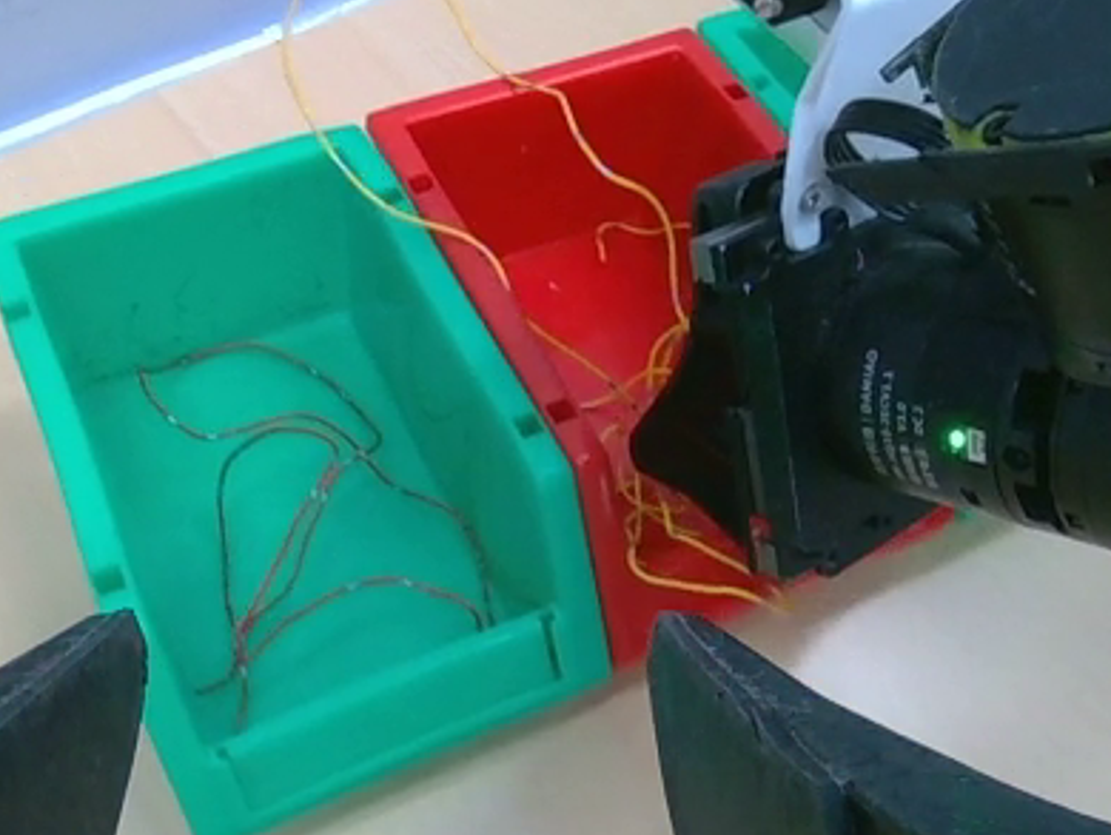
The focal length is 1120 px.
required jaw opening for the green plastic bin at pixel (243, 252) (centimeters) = 12.0
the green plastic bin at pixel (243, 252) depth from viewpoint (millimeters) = 370
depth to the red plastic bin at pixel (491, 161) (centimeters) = 36.6
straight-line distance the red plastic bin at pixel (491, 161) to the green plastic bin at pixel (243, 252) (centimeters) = 8.7
